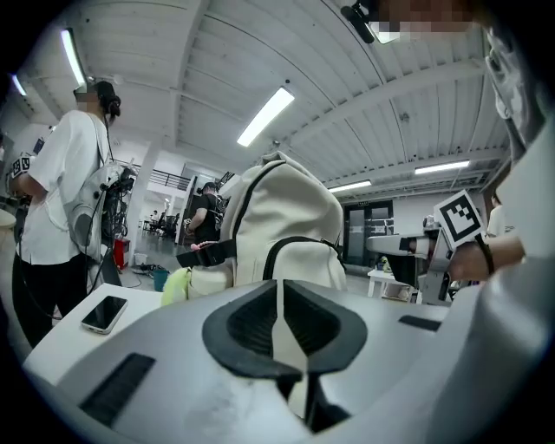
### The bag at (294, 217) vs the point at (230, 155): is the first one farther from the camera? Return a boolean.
False

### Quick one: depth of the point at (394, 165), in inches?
92.4 in

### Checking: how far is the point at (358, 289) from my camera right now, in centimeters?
259.6 cm

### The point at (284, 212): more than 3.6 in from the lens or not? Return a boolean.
True

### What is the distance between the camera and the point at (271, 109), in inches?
50.6 in

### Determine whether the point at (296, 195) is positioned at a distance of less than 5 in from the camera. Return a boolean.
False

